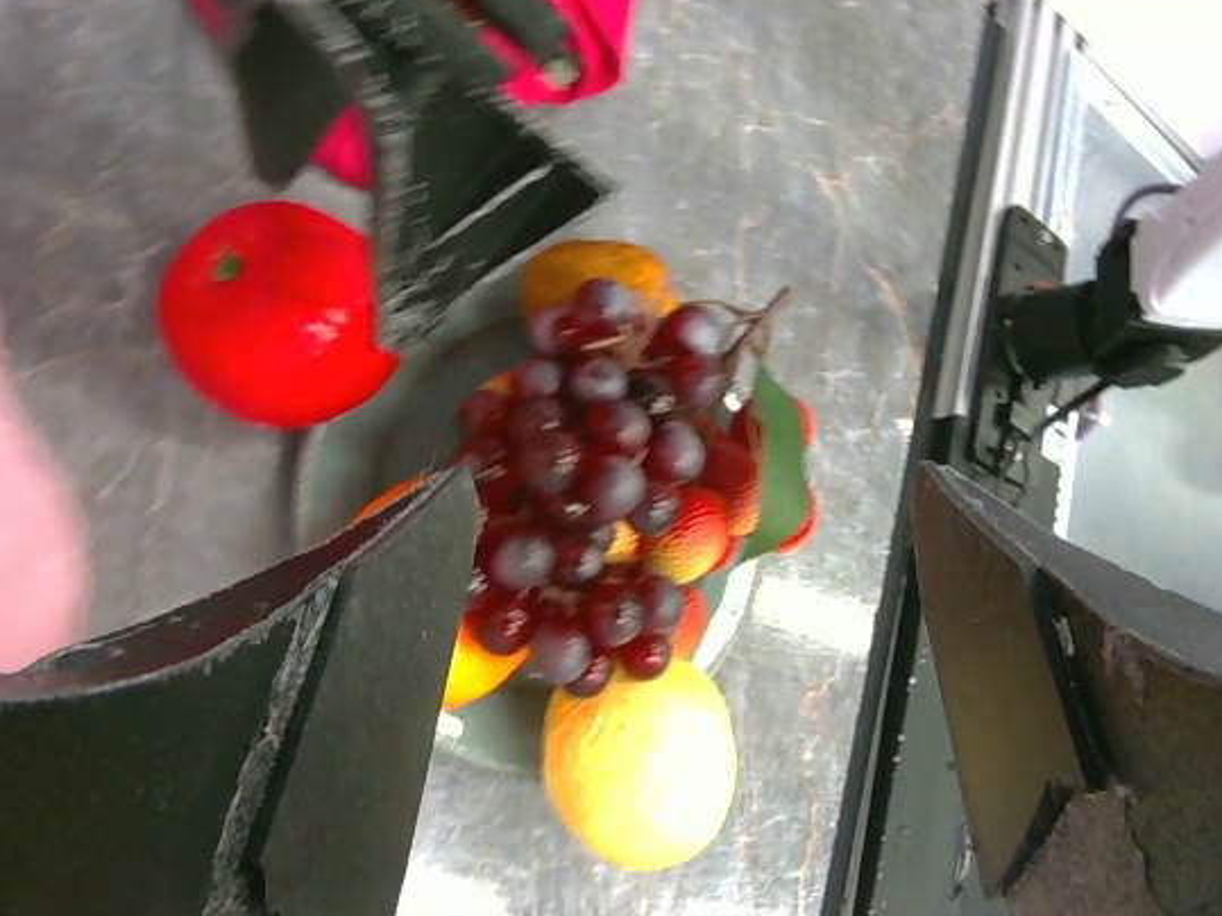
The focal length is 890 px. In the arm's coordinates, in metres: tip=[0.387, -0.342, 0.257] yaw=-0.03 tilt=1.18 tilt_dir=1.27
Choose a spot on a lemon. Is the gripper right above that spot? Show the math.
Lemon: pixel (640, 758)
Spot straight below the gripper: (362, 536)
Gap right in the image ≈ 0.082 m
Gap up in the image ≈ -0.080 m
Image right, in the arm's axes = (cos(yaw), sin(yaw)) = (cos(-0.03), sin(-0.03)) = (1.000, -0.030)
Image up, in the arm's axes = (-sin(yaw), cos(yaw)) = (0.030, 1.000)
Move = gap right * image right + gap up * image up = 0.082 * (1.000, -0.030) + (-0.080) * (0.030, 1.000) = (0.080, -0.082) m
Goal = tip + move = (0.387, -0.342) + (0.080, -0.082) = (0.467, -0.424) m
Length of the move = sqrt(0.080^2 + (-0.082)^2) = 0.115 m
Lined up (within 0.02 m)? 0.115 >= 0.02, so no
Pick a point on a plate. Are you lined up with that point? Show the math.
Plate: pixel (395, 438)
Spot straight below the gripper: (362, 536)
Gap right in the image ≈ 0.007 m
Gap up in the image ≈ 0.038 m
Image right, in the arm's axes = (cos(yaw), sin(yaw)) = (cos(-0.03), sin(-0.03)) = (1.000, -0.030)
Image up, in the arm's axes = (-sin(yaw), cos(yaw)) = (0.030, 1.000)
Move = gap right * image right + gap up * image up = 0.007 * (1.000, -0.030) + 0.038 * (0.030, 1.000) = (0.008, 0.038) m
Goal = tip + move = (0.387, -0.342) + (0.008, 0.038) = (0.395, -0.304) m
Length of the move = sqrt(0.008^2 + 0.038^2) = 0.039 m
Lined up (within 0.02 m)? 0.039 >= 0.02, so no
